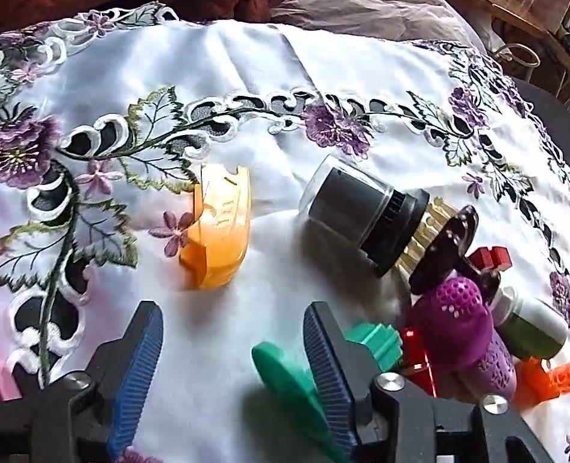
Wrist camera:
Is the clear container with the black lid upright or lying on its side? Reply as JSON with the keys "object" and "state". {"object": "container with black lid", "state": "lying on its side"}
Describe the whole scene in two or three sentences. A gripper with two dark fingers is held over a pale cloth decorated with purple flowers and green leaves. An orange object sits on its own, and a dark-lidded container lies nearby. On the right is a cluster of small colourful items in purple, green, red and other colours.
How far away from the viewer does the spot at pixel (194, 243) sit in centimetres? 16.9
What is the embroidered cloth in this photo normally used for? Covering a table
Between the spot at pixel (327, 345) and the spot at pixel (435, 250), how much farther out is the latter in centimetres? 9.4
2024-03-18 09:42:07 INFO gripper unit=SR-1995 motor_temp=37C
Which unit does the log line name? SR-1995
